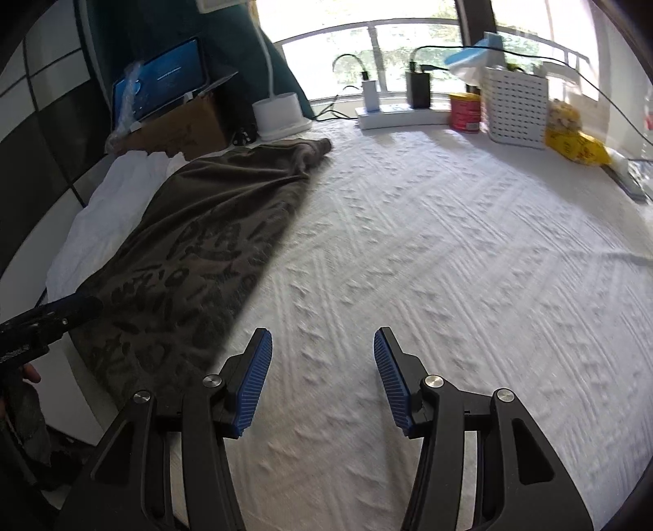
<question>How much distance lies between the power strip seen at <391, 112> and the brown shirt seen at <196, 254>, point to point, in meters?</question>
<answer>0.351</answer>
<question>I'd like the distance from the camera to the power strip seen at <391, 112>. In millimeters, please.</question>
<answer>338</answer>
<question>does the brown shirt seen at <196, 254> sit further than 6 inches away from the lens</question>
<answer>Yes</answer>
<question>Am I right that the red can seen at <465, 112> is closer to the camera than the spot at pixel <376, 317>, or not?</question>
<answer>No</answer>
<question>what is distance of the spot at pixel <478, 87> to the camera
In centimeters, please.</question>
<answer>26.8</answer>
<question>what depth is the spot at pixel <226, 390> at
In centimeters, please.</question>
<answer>7.4</answer>
